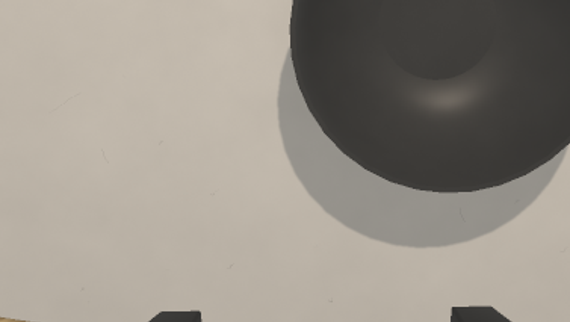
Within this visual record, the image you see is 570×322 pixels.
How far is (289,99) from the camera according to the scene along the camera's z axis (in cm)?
49.9

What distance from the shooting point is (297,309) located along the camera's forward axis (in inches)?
21.17

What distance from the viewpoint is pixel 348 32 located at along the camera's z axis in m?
0.475

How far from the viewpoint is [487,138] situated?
472 millimetres

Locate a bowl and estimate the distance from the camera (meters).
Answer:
[455,27], 0.480 meters

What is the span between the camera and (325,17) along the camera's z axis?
0.459m

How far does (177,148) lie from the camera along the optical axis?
20.08 inches

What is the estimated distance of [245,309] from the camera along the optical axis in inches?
21.20
